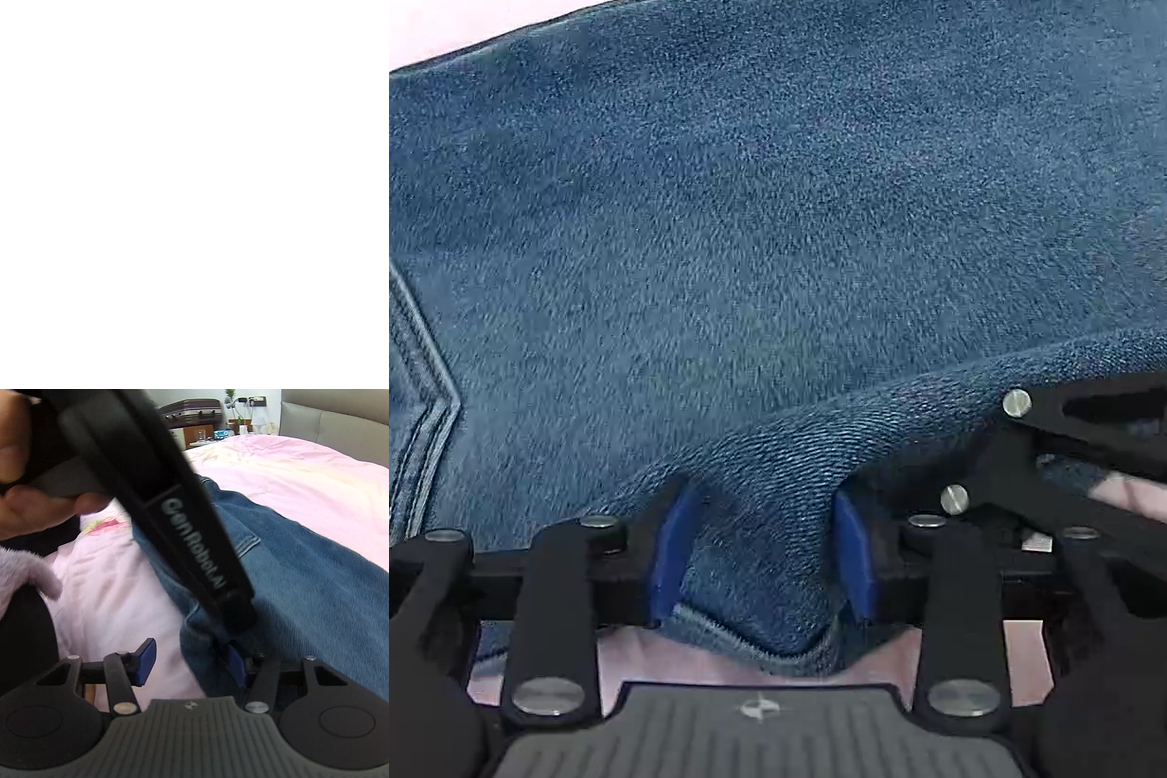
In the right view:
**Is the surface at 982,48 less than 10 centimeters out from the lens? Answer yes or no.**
no

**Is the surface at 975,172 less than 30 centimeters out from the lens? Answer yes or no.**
yes

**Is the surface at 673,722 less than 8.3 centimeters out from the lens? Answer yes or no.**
yes

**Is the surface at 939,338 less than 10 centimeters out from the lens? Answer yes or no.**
no

